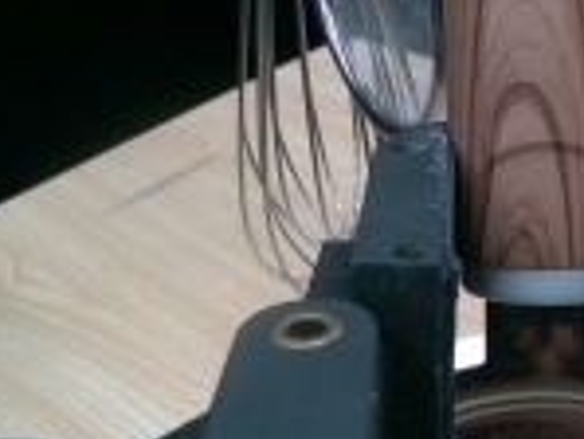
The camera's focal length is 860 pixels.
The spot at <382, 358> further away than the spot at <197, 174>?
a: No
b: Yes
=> a
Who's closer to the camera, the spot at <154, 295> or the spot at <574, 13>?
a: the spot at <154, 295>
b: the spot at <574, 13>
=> b
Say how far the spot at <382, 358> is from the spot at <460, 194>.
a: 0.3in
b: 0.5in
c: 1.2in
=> c
